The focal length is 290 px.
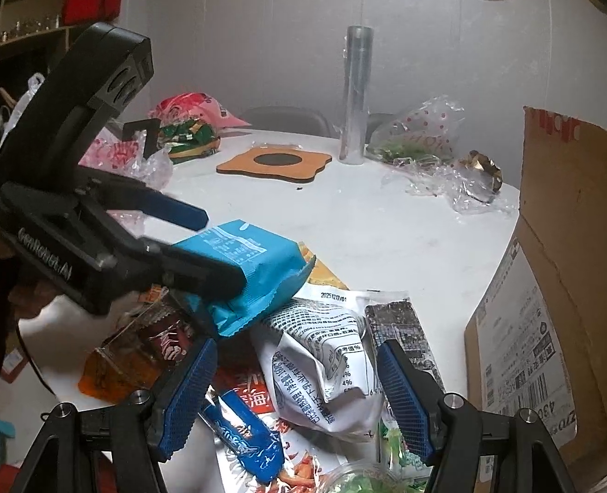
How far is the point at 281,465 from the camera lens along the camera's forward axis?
0.112 meters

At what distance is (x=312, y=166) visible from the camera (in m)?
0.519

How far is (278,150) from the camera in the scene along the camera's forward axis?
2.012ft

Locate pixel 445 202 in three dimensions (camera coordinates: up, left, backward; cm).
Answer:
(8.1, -24.8, -45.0)

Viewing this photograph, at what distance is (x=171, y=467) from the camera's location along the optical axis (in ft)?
0.363

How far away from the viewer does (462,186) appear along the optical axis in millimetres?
455

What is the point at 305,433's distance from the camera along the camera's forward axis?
13.4 cm

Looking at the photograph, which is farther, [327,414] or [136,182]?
[136,182]

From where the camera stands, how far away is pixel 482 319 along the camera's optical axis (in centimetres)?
17.1

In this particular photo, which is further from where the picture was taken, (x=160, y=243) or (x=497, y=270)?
(x=497, y=270)

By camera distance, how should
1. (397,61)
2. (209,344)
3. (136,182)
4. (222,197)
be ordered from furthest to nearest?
(397,61) → (222,197) → (136,182) → (209,344)

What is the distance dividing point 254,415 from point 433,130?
1.771ft

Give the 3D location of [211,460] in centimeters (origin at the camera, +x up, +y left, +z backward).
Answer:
(-11.9, 5.1, -11.9)

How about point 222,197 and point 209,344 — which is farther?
point 222,197

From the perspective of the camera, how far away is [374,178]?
0.512 meters

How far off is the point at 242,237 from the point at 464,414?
152 mm

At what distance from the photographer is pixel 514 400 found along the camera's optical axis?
9.9 cm

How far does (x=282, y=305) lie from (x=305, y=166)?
0.406 m

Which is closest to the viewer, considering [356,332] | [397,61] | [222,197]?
[356,332]

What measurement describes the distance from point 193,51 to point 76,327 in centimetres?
154.6

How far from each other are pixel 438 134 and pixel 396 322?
438 mm

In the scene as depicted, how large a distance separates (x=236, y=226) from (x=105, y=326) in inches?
5.74

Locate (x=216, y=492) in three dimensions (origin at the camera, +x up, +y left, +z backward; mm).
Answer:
(-130, 45, -103)
